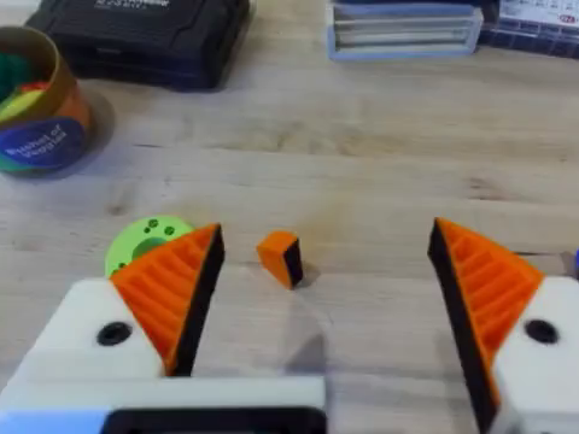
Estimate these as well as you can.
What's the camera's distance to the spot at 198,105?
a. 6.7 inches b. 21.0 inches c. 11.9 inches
b
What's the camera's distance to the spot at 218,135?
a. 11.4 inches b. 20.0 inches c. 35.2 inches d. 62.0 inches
b
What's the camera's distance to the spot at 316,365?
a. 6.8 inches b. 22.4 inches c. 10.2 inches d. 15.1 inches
d
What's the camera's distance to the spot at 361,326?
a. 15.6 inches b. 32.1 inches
a
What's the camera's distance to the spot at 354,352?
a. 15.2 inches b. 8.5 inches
a
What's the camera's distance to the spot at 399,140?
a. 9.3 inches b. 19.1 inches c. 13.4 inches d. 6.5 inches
b
